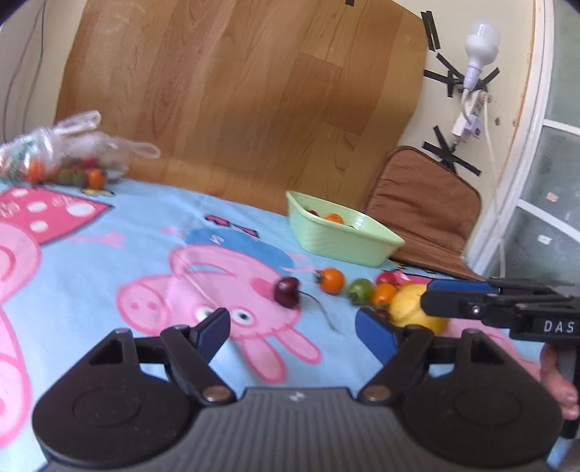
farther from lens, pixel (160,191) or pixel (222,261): Pixel (160,191)
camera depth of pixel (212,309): 201 mm
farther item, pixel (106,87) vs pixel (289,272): Pixel (106,87)
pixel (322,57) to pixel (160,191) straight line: 385 mm
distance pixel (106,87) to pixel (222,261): 471 mm
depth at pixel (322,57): 419 mm
